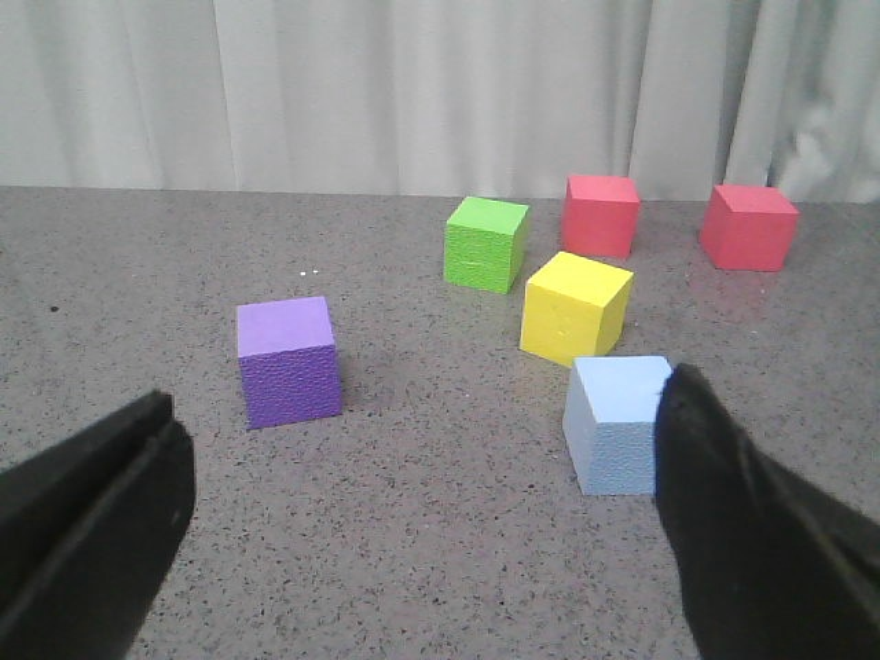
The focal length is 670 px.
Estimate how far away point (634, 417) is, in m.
0.38
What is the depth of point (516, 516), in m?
0.39
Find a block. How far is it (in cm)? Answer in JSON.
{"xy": [289, 365], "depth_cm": 42.3}
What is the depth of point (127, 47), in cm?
68.3
